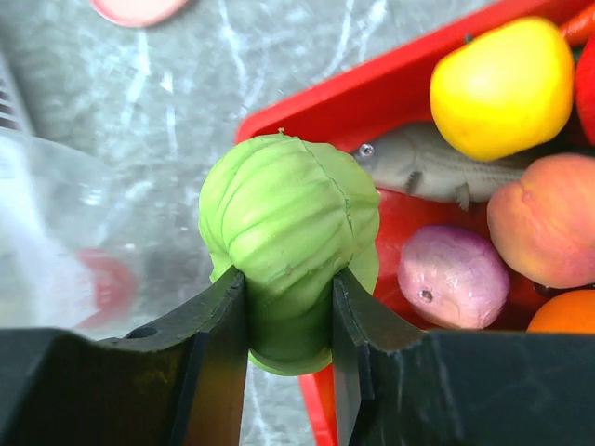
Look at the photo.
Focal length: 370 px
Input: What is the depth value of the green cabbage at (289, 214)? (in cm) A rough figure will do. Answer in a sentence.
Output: The depth of the green cabbage at (289, 214) is 12 centimeters.
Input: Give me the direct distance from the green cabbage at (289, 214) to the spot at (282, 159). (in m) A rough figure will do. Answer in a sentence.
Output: The distance of the green cabbage at (289, 214) from the spot at (282, 159) is about 0.02 meters.
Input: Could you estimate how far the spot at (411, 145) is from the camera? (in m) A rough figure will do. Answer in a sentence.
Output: The spot at (411, 145) has a depth from the camera of 0.26 meters.
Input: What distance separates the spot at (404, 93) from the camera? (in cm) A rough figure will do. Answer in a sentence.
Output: From the viewpoint of this photo, the spot at (404, 93) is 27 centimeters away.
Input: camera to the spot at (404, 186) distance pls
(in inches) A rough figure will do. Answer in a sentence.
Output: The spot at (404, 186) sits 10 inches from the camera.
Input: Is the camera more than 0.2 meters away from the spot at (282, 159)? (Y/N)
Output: N.
